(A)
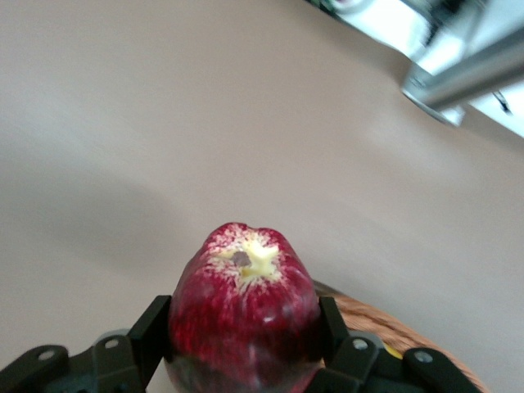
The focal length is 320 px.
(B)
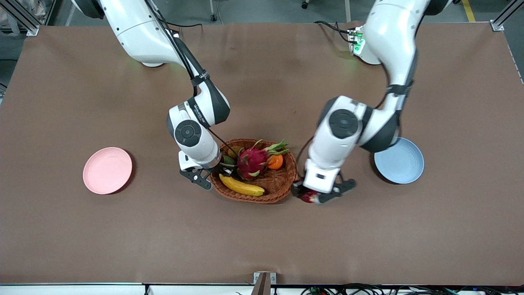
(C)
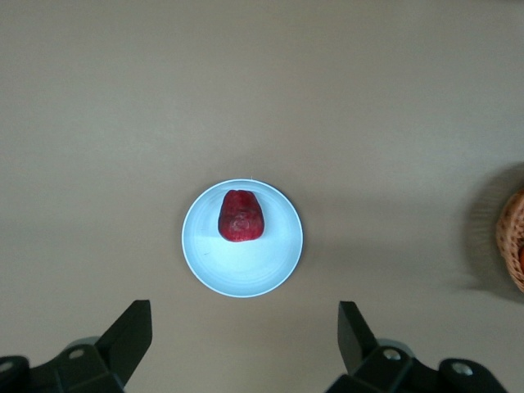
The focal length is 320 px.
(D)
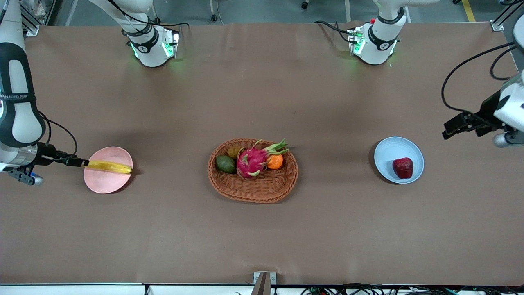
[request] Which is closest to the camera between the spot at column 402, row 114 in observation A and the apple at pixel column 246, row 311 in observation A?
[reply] the apple at pixel column 246, row 311 in observation A
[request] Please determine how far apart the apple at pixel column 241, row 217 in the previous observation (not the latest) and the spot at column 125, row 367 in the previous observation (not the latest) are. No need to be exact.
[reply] 34 cm
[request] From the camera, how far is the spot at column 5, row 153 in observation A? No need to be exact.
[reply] 30 cm
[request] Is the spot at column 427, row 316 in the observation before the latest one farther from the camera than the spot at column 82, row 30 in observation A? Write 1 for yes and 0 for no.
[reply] 1
